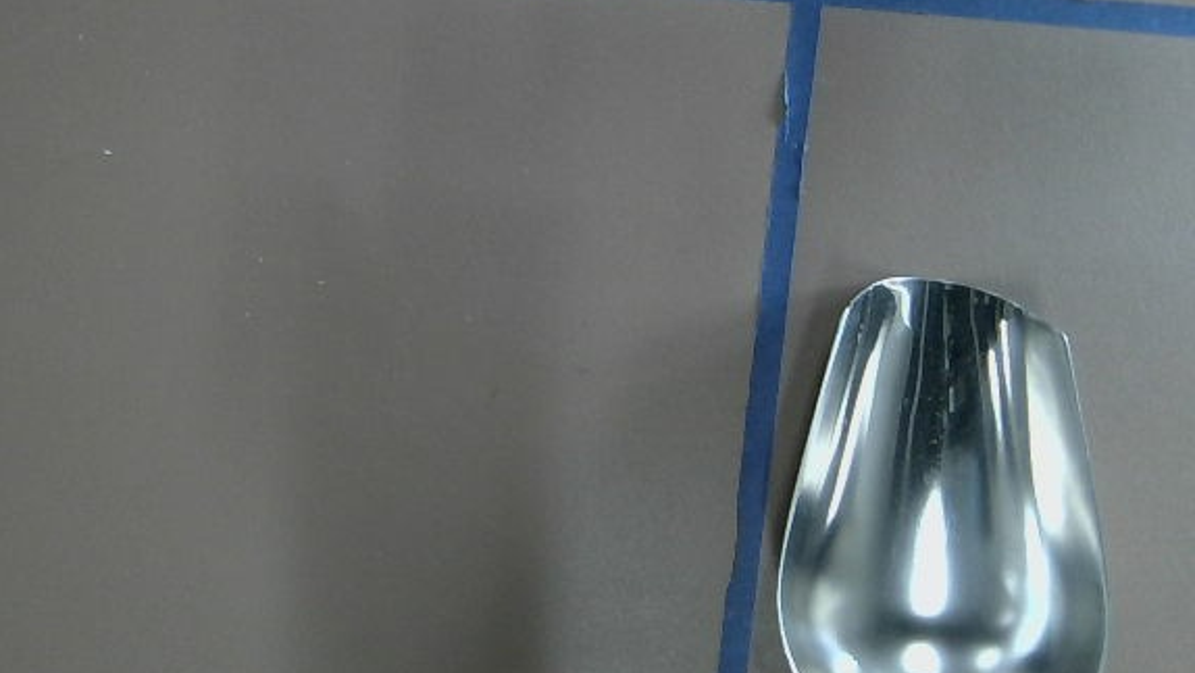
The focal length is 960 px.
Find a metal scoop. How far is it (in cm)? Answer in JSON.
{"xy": [935, 509], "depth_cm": 30.9}
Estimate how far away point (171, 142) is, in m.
0.345
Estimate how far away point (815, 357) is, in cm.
32.7
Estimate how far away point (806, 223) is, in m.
0.326
